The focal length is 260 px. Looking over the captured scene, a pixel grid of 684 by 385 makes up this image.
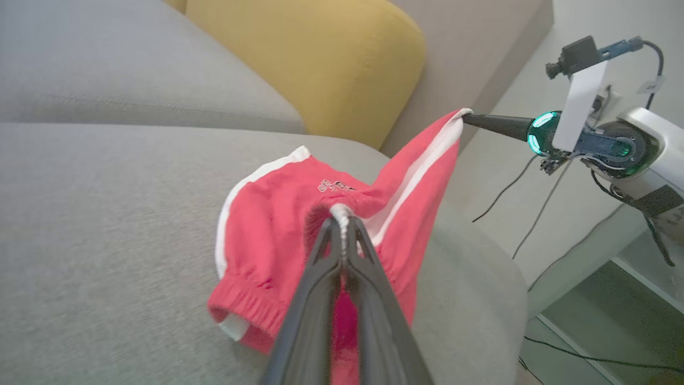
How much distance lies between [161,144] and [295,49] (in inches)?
22.17

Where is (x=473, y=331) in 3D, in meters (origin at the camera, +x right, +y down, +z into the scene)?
(0.147, 0.143, 0.288)

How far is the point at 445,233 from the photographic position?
0.432 m

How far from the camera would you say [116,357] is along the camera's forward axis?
128 millimetres

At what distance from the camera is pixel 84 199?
19.0 centimetres

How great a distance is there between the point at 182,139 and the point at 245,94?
0.373 meters

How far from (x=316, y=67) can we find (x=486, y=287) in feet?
2.108

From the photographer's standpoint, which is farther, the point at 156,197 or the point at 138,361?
the point at 156,197

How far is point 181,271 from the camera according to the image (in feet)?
0.587

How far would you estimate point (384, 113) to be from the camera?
0.849 meters

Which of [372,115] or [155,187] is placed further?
[372,115]

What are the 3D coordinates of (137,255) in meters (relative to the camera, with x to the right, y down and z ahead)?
(-0.140, 0.035, 0.174)

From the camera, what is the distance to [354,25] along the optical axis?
0.634m

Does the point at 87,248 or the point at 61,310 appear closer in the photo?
the point at 61,310

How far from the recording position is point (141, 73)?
1.551 ft

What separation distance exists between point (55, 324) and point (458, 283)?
371mm

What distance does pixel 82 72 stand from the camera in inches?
15.64
